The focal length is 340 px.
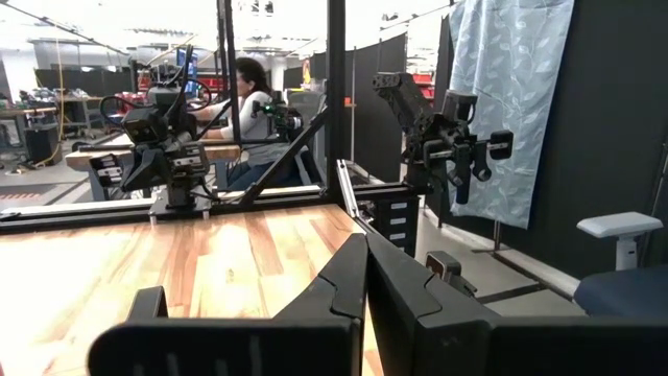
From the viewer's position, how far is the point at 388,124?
3.62m

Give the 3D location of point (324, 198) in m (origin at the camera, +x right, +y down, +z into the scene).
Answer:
(-0.031, 0.020, 0.852)

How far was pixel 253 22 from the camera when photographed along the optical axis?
4574mm

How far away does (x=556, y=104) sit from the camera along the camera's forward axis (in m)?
1.94

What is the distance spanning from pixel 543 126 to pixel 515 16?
666 millimetres

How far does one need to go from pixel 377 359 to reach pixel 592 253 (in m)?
2.15

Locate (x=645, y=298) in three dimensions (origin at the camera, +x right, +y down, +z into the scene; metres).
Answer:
(0.929, 0.322, 1.004)

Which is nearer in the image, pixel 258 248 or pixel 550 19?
pixel 258 248

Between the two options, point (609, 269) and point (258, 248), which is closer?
point (258, 248)

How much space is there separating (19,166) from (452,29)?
5932mm

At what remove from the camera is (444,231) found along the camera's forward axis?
2934 mm

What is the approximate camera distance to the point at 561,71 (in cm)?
188.3

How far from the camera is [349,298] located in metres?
0.06

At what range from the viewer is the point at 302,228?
2.319 ft

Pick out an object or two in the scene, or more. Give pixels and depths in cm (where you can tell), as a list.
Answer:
- person (245, 95)
- pale blue curtain (511, 95): 206.9 cm

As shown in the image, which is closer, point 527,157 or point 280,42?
point 527,157

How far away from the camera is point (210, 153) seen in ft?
5.52

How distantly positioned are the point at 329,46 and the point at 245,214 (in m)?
0.43
